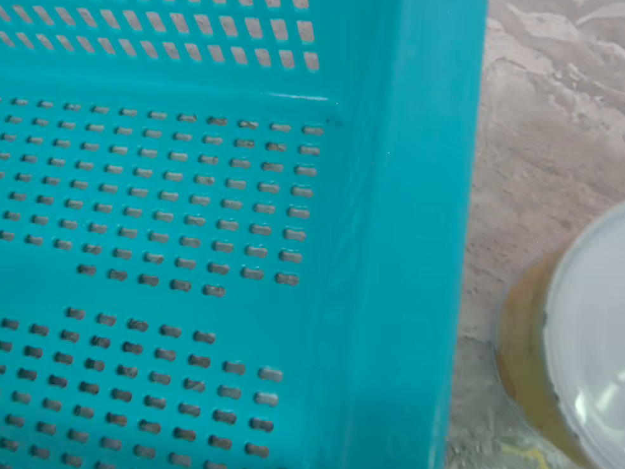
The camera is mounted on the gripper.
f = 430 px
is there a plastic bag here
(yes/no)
No.
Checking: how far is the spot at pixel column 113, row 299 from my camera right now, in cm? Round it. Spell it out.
Nineteen centimetres.
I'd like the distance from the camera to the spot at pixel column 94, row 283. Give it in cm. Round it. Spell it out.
Nineteen centimetres.
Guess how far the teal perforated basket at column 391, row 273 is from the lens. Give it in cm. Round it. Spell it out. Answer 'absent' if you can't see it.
Seven centimetres.
